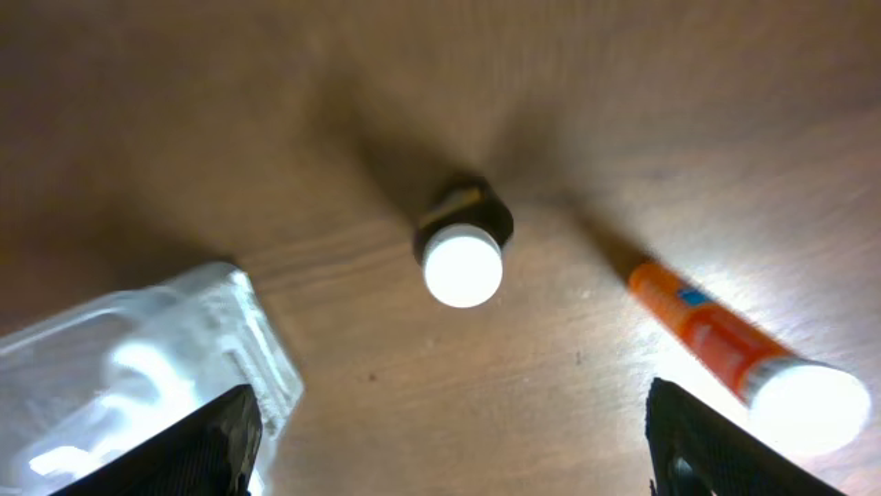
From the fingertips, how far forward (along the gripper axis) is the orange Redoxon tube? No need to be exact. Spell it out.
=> seven centimetres
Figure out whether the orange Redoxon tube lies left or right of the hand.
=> right
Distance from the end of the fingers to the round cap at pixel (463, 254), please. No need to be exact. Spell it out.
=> eight centimetres
